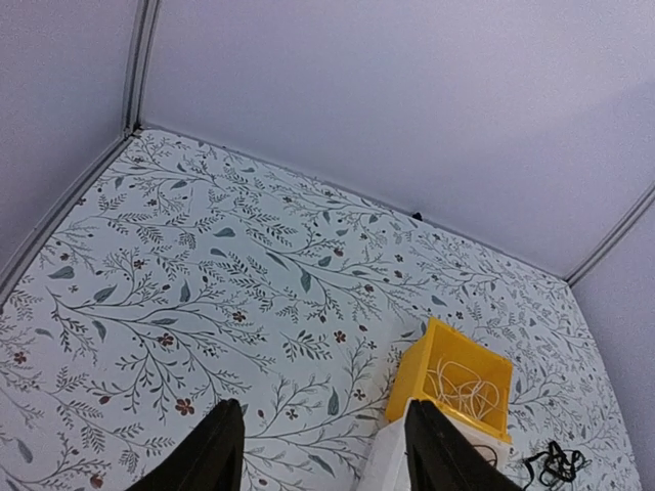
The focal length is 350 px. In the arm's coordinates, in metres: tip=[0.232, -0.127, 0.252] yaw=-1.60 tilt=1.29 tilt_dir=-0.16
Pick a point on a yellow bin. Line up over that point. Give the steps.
Yellow bin: at (442, 343)
Where the gripper would land: (213, 483)
Error right in the image ≈ 0.238 m
Error up in the image ≈ 0.171 m
Image right, in the arm's axes = (cos(yaw), sin(yaw)) = (cos(-1.60), sin(-1.60)) = (-0.029, -1.000)
Image up, in the arm's axes = (-sin(yaw), cos(yaw)) = (1.000, -0.029)
Move = error right × image right + error up × image up = 0.238 × (-0.029, -1.000) + 0.171 × (1.000, -0.029) = (0.164, -0.243) m
New position = tip + move = (0.232, -0.127) + (0.164, -0.243) = (0.396, -0.370) m
Length of the move = √(0.164² + (-0.243)²) = 0.293 m
Lined up before moving (within 0.02 m)? 0.293 ≥ 0.02, so no
